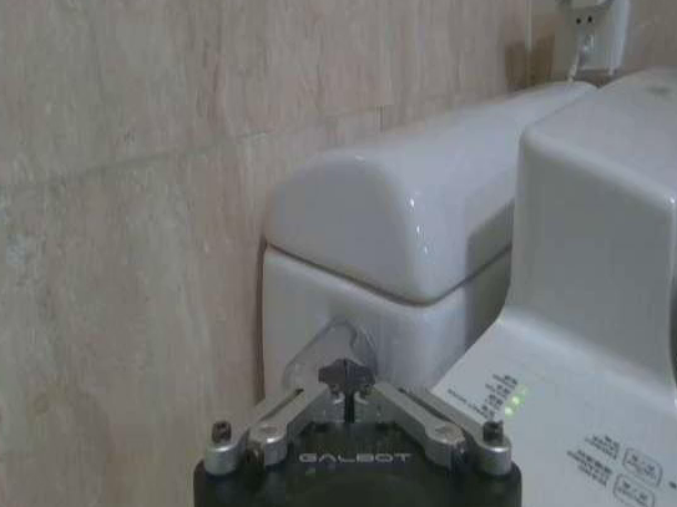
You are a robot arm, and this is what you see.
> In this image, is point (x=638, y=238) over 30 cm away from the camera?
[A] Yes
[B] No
[B]
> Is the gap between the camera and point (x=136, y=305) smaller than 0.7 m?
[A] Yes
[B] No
[A]
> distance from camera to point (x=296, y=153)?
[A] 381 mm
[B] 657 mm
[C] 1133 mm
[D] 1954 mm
[A]
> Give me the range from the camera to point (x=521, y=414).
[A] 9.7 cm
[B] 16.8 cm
[B]
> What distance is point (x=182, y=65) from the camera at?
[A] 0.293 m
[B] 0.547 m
[A]
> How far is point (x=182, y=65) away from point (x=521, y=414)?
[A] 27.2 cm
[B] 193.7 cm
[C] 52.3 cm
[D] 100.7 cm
[A]
